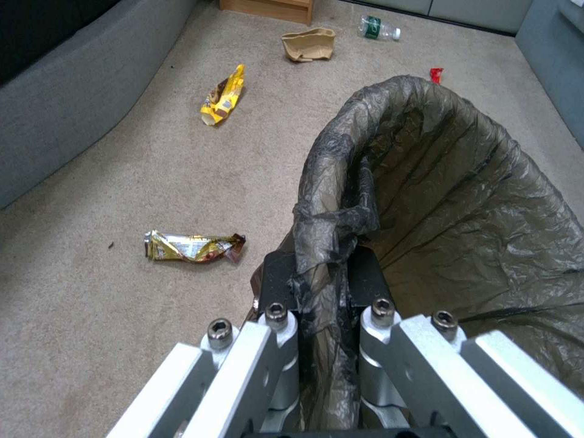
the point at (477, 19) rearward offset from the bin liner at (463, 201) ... 1144 mm.
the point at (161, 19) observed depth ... 896 mm.
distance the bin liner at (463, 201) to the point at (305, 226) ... 137 mm.
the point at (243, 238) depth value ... 575 mm.
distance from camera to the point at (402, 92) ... 168 mm.
